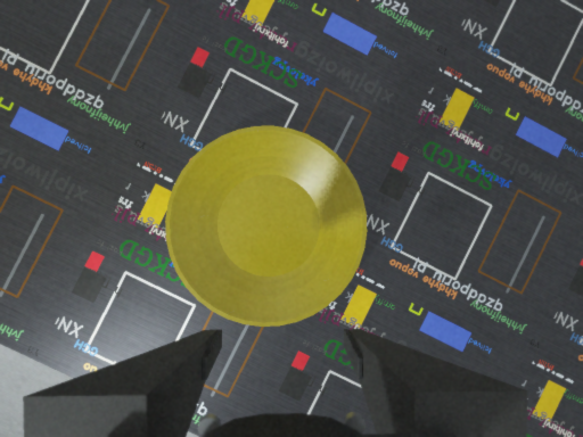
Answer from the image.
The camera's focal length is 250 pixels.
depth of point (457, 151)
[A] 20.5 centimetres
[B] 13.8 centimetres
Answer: A
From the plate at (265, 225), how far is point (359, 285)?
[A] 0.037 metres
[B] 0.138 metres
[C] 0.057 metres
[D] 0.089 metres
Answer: D
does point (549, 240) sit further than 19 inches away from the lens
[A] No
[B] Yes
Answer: A
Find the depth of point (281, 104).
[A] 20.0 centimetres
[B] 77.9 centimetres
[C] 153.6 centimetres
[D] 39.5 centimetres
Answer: A
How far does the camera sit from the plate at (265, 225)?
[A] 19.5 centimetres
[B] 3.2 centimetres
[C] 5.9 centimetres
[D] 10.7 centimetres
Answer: A
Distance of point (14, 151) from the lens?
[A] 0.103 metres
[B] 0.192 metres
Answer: B
